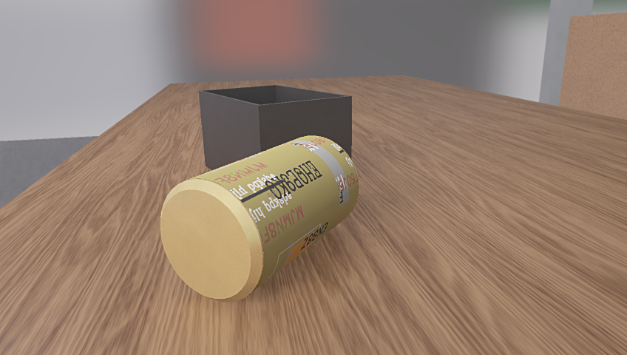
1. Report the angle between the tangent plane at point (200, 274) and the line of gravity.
around 0°
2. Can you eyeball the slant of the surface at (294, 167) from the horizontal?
around 34°
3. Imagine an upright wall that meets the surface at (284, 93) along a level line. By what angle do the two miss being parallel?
around 0°
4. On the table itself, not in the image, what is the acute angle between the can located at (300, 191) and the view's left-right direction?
around 61°
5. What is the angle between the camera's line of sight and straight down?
around 73°
